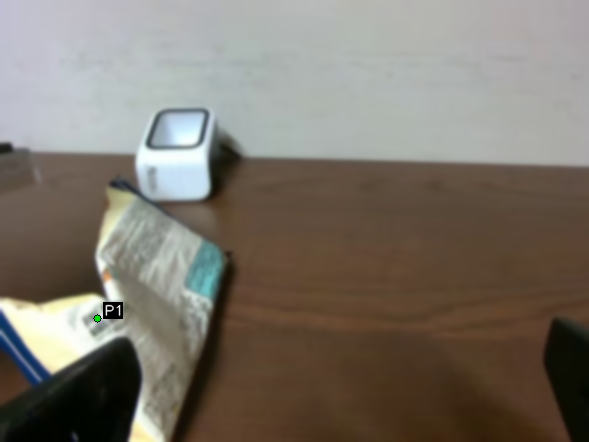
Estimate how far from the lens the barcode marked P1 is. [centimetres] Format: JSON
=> {"answer_cm": 20.9}
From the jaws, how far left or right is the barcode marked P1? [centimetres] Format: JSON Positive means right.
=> {"right_cm": -12.4}
